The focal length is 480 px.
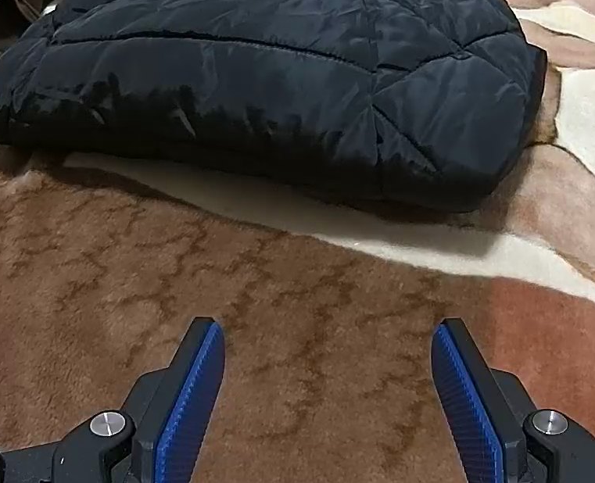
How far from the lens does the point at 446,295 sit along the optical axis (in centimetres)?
29.3

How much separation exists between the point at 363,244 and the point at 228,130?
0.119 meters

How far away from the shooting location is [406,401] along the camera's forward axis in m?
0.246

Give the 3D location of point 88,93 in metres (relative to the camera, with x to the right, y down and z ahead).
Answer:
(-0.164, -0.112, 0.337)

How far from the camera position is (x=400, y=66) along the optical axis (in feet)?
1.006

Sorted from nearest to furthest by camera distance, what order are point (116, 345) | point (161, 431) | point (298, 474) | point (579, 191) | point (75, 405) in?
point (161, 431), point (298, 474), point (75, 405), point (116, 345), point (579, 191)

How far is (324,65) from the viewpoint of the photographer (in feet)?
0.989

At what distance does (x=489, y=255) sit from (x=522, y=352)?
7.7cm

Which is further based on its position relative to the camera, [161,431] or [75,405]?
[75,405]

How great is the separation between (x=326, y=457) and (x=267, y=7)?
0.298 meters

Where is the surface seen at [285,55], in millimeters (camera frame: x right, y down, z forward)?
(-9, -124, 305)

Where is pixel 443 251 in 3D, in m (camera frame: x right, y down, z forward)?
(0.099, 0.007, 0.316)

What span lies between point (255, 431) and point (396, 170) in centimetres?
17.5

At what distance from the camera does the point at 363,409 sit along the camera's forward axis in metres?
0.246

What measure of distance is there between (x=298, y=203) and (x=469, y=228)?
4.96 inches

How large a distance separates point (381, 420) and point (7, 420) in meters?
0.222

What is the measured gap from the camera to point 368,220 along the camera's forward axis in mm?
339

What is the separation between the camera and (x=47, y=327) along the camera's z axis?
0.287m

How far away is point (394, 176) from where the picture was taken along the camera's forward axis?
296 mm

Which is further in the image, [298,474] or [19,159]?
[19,159]

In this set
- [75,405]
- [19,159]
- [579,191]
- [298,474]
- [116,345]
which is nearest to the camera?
[298,474]

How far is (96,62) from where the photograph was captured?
0.346m
